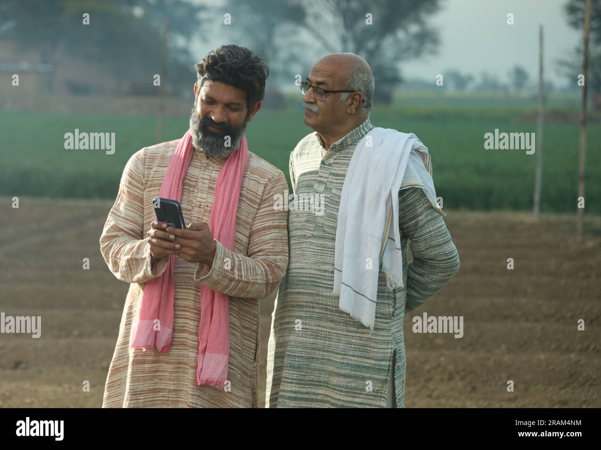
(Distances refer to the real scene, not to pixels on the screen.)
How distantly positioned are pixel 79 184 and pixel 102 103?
25689 mm

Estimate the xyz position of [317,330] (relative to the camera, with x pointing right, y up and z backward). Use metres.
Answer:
(0.07, -0.42, -2.88)

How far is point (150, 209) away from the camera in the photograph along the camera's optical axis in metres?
2.81

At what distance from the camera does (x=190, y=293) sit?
9.13 feet

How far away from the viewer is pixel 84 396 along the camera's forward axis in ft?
16.9

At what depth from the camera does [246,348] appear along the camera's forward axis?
9.42 feet

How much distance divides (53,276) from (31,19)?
118ft

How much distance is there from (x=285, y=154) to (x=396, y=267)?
18.4 meters

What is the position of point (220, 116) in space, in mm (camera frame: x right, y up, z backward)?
(-301, 412, -2763)

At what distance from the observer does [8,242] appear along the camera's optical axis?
10.4 metres

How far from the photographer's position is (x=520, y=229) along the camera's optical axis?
11.0 meters

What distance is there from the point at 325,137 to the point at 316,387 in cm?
101

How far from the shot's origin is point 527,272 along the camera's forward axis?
875cm

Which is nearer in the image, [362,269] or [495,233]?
[362,269]

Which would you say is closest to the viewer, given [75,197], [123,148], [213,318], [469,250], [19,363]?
[213,318]

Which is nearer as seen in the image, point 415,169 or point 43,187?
point 415,169

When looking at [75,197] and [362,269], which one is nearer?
[362,269]

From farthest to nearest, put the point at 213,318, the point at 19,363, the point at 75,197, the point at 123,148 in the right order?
the point at 123,148, the point at 75,197, the point at 19,363, the point at 213,318

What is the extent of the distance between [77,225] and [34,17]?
108 ft

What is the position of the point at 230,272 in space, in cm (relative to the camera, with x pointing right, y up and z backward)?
(-25, -17, -264)

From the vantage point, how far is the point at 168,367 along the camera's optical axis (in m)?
2.75

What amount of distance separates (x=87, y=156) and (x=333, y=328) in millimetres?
19586

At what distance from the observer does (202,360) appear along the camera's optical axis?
8.90 feet
